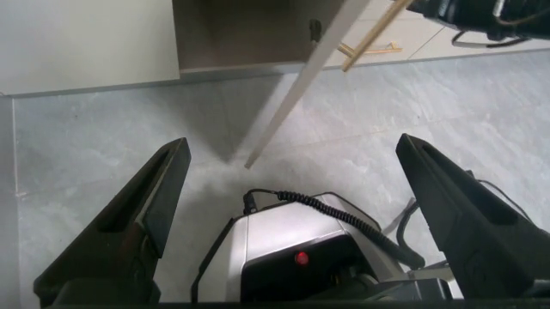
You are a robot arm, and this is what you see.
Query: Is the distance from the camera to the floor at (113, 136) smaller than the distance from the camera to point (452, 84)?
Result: Yes
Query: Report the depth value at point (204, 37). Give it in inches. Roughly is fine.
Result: That's 31 in.
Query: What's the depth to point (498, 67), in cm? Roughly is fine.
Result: The camera is 132 cm from point (498, 67).
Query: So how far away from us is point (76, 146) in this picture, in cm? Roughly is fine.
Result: Its depth is about 75 cm.
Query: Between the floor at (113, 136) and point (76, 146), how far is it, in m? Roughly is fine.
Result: That's roughly 0.09 m.
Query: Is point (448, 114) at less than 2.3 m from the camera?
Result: Yes
